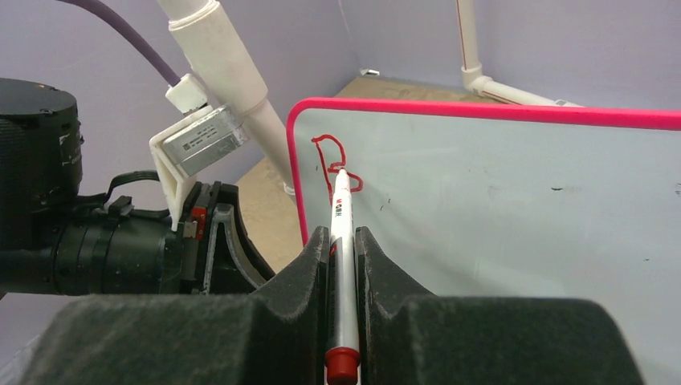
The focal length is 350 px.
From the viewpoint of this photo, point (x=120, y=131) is 51.7 cm away.
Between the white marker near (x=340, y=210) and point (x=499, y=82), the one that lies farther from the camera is point (x=499, y=82).
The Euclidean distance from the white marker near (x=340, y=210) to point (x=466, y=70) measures 51.7 cm.
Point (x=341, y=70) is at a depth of 79.4 cm.
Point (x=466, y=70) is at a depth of 58.4 cm.
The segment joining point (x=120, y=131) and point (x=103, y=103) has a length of 4.5 cm.
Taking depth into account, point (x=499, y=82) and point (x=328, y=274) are 61.0 cm apart.
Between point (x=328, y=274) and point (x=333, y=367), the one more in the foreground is point (x=333, y=367).
